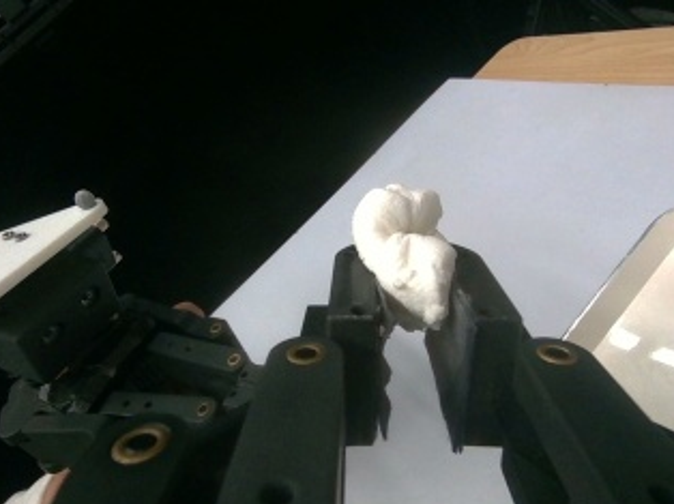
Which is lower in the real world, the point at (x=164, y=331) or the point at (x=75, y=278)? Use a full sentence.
The one that's lower is the point at (x=164, y=331).
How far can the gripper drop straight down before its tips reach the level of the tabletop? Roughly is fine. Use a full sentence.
The fingertips are 16 cm off the tabletop.
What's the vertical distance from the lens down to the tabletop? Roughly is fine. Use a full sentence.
The lens's height over the tabletop is 23 cm.
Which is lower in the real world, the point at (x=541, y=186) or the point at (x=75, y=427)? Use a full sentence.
Of the point at (x=541, y=186) and the point at (x=75, y=427), the point at (x=541, y=186) is lower.
